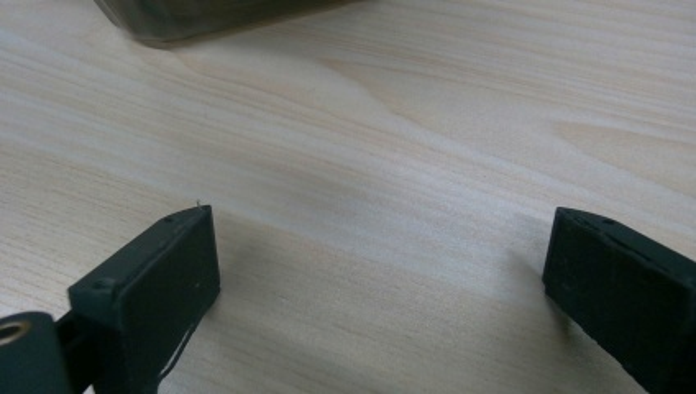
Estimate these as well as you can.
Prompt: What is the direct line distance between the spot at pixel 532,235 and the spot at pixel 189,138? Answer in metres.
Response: 0.115 m.

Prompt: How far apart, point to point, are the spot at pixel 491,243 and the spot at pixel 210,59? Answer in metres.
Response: 0.122 m.

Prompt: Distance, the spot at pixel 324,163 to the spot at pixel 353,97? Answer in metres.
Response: 0.030 m.

